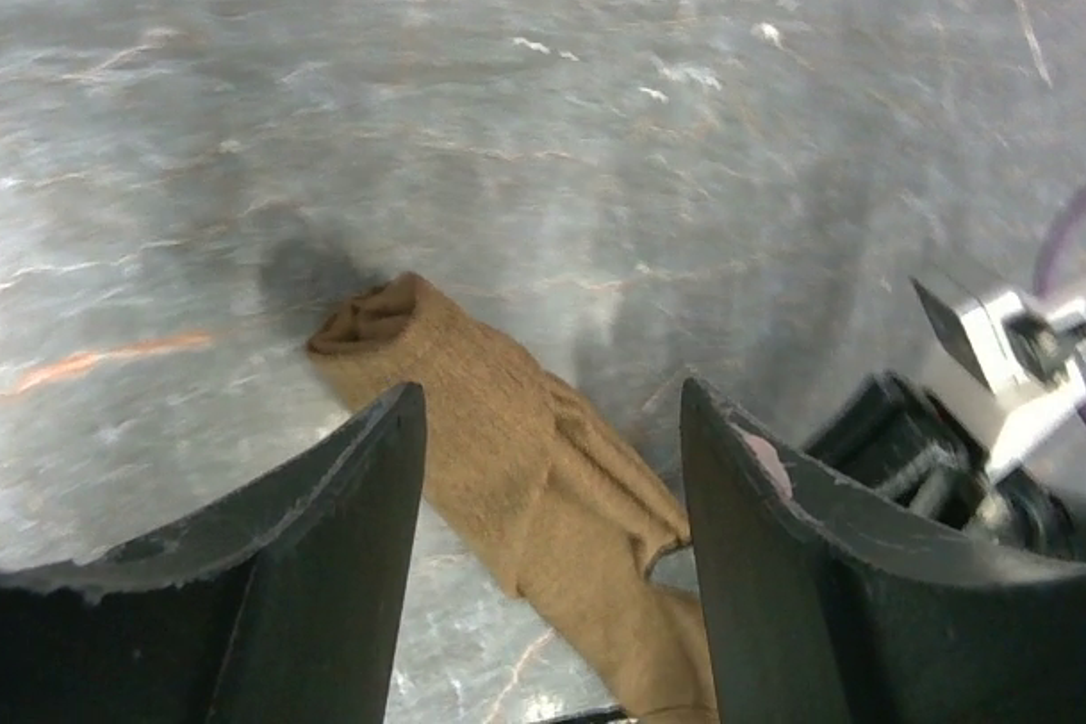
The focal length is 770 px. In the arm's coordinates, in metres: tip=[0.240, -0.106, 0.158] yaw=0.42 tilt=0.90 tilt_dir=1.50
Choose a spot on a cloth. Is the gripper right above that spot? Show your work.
Cloth: pixel (544, 491)
Spot straight below the gripper: (353, 314)
Error right in the image ≈ 0.066 m
Error up in the image ≈ -0.071 m
Image right, in the arm's axes = (cos(yaw), sin(yaw)) = (cos(0.42), sin(0.42)) = (0.913, 0.408)
Image up, in the arm's axes = (-sin(yaw), cos(yaw)) = (-0.408, 0.913)
Move = error right × image right + error up × image up = 0.066 × (0.913, 0.408) + (-0.071) × (-0.408, 0.913) = (0.089, -0.038) m
New position = tip + move = (0.240, -0.106) + (0.089, -0.038) = (0.329, -0.144) m
Length of the move = √(0.089² + (-0.038)²) = 0.097 m
Lined up (within 0.02 m)? 0.097 ≥ 0.02, so no
